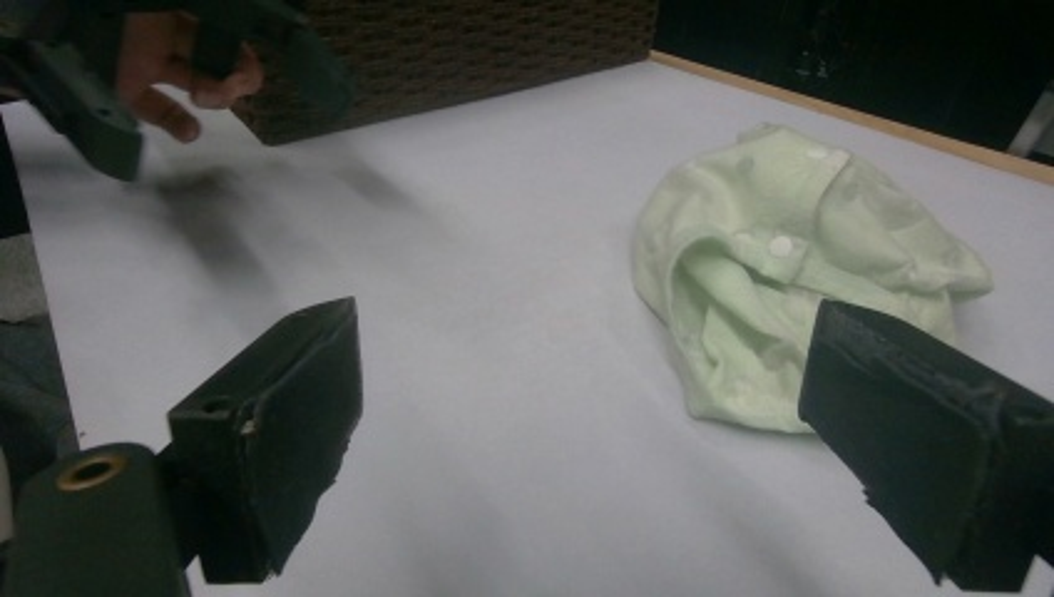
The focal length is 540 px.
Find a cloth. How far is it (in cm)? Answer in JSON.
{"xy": [776, 227], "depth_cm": 22.4}
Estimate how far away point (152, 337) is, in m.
0.218
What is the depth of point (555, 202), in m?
0.310
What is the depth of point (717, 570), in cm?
15.1
